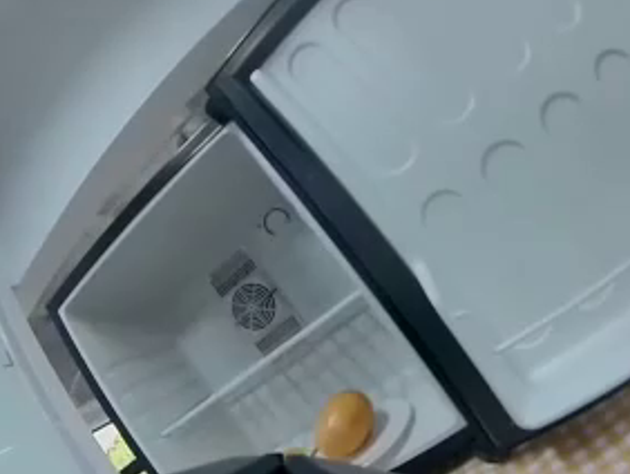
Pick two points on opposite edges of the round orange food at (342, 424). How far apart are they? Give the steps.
True size ≈ 6.9 cm
Edge pixels: (318, 422), (374, 428)
Apparent size = √((374 − 318)² + (428 − 422)²) = 56 px
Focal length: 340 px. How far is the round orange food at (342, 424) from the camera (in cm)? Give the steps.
Depth = focal length × true size / apparent size = 340 × 6.9 / 56 = 41.9 cm
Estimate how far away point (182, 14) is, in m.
1.236
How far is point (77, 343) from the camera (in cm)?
44.0
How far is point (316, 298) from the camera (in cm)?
55.2
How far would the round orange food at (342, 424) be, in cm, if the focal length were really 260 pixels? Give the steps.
Depth = focal length × true size / apparent size = 260 × 6.9 / 56 = 32.0 cm
